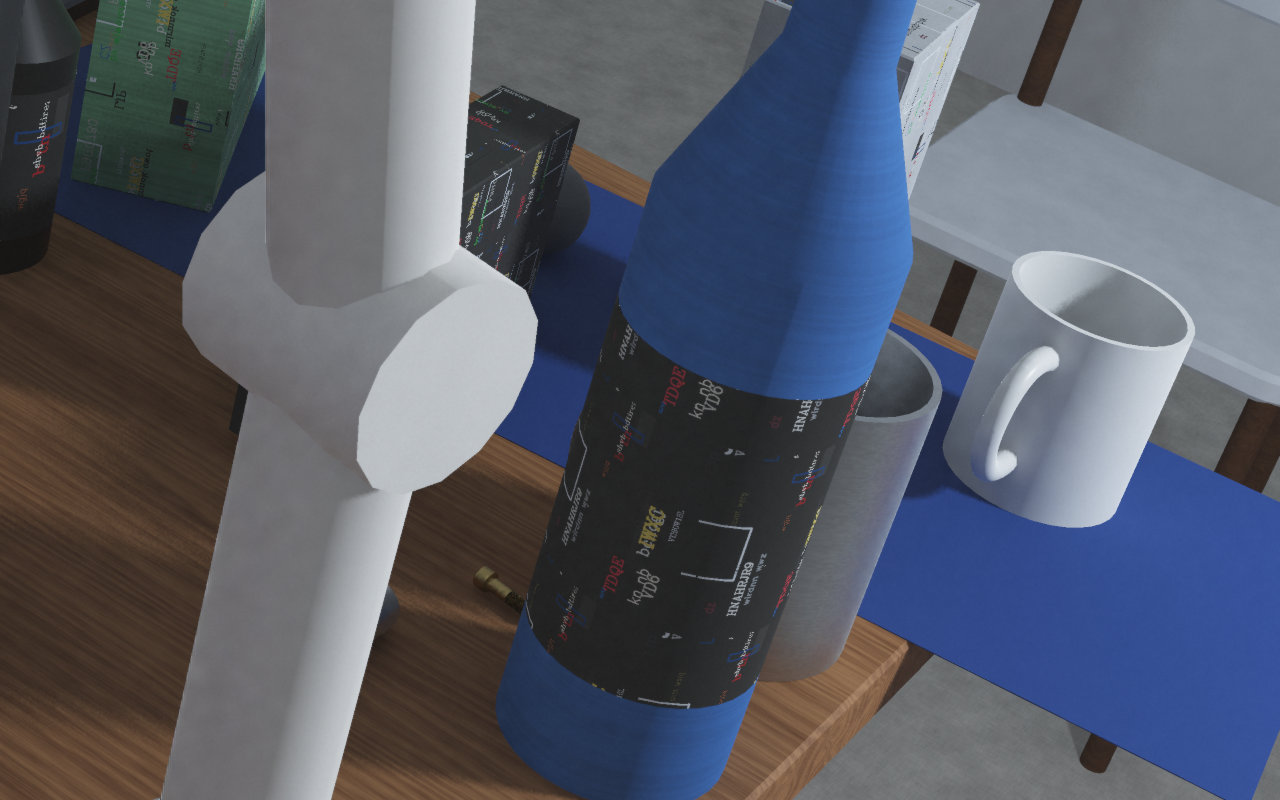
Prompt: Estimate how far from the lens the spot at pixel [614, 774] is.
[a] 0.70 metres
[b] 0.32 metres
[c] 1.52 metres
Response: [a] 0.70 metres

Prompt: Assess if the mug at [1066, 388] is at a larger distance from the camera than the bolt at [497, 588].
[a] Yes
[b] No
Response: [a] Yes

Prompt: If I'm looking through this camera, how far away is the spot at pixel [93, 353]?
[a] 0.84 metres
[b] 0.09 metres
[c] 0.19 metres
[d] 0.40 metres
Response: [a] 0.84 metres

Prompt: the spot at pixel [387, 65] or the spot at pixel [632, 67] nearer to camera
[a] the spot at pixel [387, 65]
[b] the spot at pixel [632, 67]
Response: [a] the spot at pixel [387, 65]

